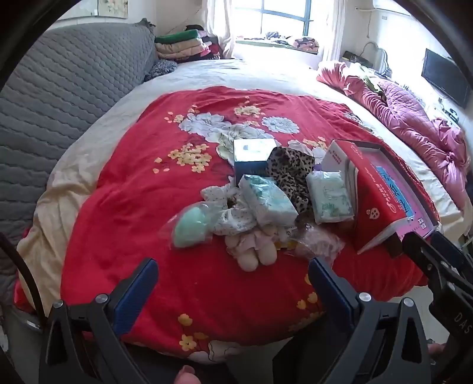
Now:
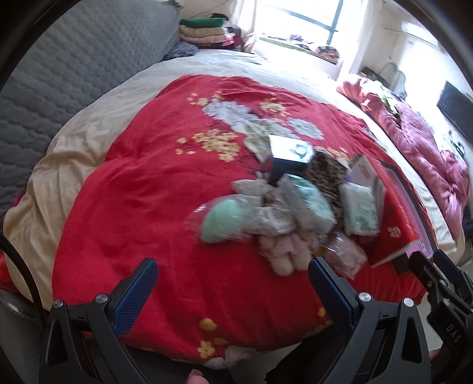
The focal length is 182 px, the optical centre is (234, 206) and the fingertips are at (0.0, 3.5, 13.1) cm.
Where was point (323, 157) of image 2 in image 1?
[283, 151]
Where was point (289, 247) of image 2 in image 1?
[252, 243]
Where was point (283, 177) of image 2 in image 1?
[242, 179]
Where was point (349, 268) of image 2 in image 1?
[324, 257]
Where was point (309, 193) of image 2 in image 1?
[263, 190]
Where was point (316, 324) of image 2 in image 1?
[299, 317]
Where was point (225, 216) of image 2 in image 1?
[190, 223]
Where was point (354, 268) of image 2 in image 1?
[329, 257]
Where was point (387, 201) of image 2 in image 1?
[360, 182]
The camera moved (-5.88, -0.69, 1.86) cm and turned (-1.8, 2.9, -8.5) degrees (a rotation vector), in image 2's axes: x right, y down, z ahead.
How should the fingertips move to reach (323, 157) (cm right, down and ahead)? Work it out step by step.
In image 1: (283, 151)
Lens distortion: too large to triangulate
Depth by eye ≈ 23.2 cm
Right of the camera ≈ 12.8 cm
Down from the camera ≈ -7.1 cm
From the fingertips = (right, down, depth) − fingertips = (12.8, -7.1, 23.2) − (0.0, 3.5, 13.1) = (12.8, -10.6, 10.1) cm
Between the fingers? no
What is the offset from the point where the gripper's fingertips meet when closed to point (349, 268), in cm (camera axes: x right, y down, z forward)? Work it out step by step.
In image 1: (324, 257)
Lens distortion: too large to triangulate
Depth by eye ≈ 19.9 cm
Right of the camera ≈ 15.5 cm
Down from the camera ≈ 8.3 cm
From the fingertips = (right, down, depth) − fingertips = (15.5, 8.3, 19.9) − (0.0, 3.5, 13.1) = (15.5, 4.8, 6.8) cm
Between the fingers? no
